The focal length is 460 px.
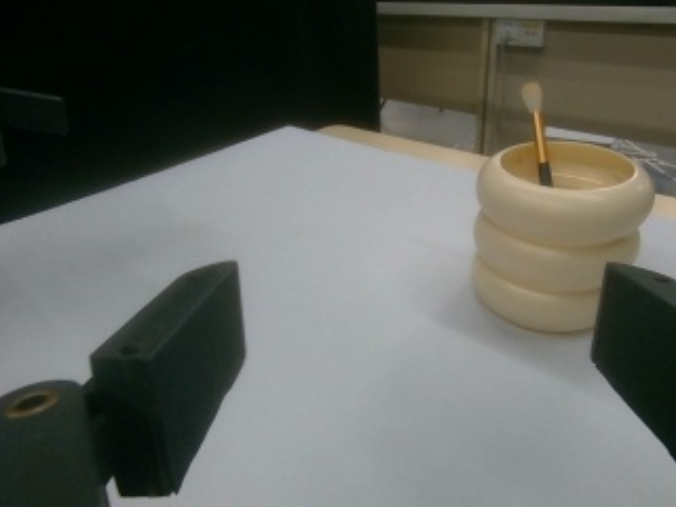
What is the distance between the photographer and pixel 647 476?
20.3cm

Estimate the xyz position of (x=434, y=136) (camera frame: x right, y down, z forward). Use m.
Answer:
(0.517, -0.627, 2.423)

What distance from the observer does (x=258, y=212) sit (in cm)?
47.1

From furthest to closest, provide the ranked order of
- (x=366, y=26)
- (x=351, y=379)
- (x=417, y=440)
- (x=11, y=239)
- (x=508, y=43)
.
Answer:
(x=508, y=43) → (x=366, y=26) → (x=11, y=239) → (x=351, y=379) → (x=417, y=440)

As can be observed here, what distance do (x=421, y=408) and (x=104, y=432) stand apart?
20.9 cm

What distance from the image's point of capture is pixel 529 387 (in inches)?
9.98

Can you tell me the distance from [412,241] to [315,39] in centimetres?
109.0

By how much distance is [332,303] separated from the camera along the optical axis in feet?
1.10

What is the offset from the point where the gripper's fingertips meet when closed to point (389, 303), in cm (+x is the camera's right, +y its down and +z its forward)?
(2.0, 2.9, 21.8)

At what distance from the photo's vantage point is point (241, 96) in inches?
46.84

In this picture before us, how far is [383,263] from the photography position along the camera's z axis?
37.3 centimetres

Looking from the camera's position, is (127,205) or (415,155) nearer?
(127,205)

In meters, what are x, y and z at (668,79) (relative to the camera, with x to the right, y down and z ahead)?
(0.990, -0.523, 1.289)

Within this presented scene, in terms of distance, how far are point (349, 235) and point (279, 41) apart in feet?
3.25

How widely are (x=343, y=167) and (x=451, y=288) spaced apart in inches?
10.12

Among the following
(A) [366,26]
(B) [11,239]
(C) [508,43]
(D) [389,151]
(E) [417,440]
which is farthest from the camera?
(C) [508,43]

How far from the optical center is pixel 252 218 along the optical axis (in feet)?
1.51

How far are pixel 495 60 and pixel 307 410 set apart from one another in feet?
5.32

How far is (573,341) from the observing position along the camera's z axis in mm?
279

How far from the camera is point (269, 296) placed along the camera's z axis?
0.35m

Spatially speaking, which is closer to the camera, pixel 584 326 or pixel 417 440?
pixel 417 440

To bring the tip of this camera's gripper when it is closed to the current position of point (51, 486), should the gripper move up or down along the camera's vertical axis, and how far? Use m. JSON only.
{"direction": "down", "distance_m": 0.017}

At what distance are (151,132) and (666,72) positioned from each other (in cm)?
143.6

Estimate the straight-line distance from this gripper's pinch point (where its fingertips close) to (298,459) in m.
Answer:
0.16

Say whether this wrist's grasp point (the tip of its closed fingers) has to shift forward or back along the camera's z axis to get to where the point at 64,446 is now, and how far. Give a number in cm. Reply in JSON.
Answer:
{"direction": "back", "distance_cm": 5.7}

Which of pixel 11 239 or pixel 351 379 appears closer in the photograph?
pixel 351 379

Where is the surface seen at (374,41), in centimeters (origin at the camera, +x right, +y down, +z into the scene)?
(11.7, -65.9, 141.5)
